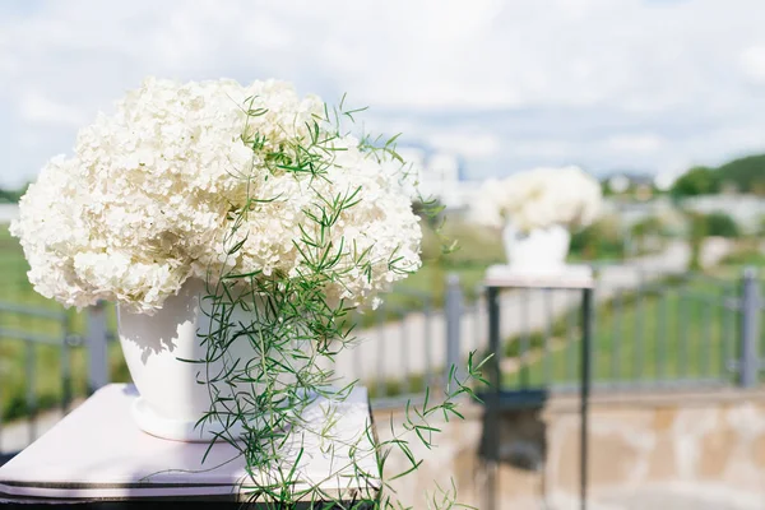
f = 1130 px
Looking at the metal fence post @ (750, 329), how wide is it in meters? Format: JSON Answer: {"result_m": 0.08}
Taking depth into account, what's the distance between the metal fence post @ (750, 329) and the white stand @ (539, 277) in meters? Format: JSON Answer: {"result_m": 1.68}
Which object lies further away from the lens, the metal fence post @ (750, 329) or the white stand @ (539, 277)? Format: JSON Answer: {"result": "metal fence post"}
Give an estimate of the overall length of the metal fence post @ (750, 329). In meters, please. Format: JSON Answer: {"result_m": 0.52}
